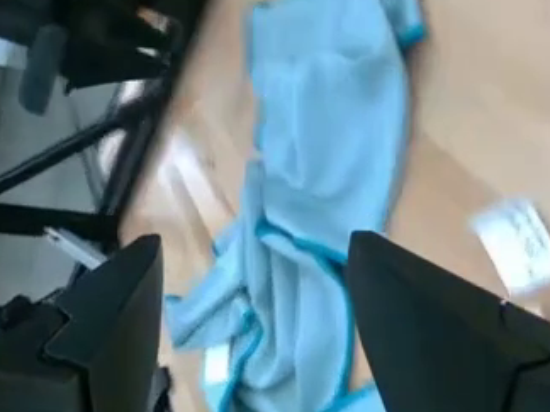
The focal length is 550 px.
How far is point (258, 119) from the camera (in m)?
0.50
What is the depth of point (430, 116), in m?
0.36
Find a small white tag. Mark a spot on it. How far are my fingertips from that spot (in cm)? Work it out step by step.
Where the fingertips would meet: pixel (252, 254), depth ~ 10.9 cm
Small white tag: pixel (510, 226), depth ~ 30.0 cm
Ahead = object depth - fingertip depth = 30.0 - 10.9 = 19.1 cm
Right of the fingertips ~ 16.1 cm
Down from the fingertips ~ 1.8 cm
Distance = sqrt(ahead**2 + right**2 + down**2) = sqrt(19.1**2 + 16.1**2 + 1.8**2) = 25.0 cm
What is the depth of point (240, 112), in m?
0.58
